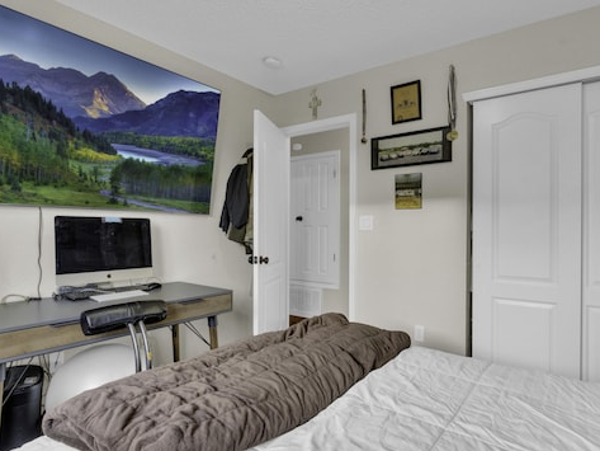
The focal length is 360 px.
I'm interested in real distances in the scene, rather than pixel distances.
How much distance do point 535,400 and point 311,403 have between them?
68cm

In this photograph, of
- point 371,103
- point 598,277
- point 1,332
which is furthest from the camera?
point 371,103

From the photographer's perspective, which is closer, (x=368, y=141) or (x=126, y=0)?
(x=126, y=0)

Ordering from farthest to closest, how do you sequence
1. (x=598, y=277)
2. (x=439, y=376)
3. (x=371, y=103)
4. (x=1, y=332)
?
(x=371, y=103) > (x=598, y=277) > (x=1, y=332) > (x=439, y=376)

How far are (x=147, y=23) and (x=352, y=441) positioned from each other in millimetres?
2574

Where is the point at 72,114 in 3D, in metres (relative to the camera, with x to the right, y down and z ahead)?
(-1.28, -0.63, 2.19)

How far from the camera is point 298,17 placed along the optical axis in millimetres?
2209

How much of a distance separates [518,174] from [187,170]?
2.29m

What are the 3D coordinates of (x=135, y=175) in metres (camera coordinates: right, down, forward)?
(-1.08, -0.33, 2.50)

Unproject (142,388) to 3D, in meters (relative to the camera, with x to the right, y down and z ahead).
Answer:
(-0.43, 0.45, 1.03)

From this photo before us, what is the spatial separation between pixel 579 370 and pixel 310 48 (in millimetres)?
2672

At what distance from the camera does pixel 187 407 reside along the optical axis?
35.3 inches

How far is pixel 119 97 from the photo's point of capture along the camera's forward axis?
94.1 inches

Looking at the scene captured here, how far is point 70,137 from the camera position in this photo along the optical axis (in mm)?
2190

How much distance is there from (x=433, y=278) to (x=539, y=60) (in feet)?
5.04

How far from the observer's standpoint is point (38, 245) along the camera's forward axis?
2.10 meters

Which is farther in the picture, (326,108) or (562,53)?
(326,108)

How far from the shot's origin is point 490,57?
230 cm

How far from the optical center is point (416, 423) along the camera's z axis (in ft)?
3.06

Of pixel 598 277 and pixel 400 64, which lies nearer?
pixel 598 277

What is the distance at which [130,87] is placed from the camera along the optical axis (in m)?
2.43

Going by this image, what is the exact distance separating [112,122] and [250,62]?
3.65ft

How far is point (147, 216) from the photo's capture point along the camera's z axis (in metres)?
2.58
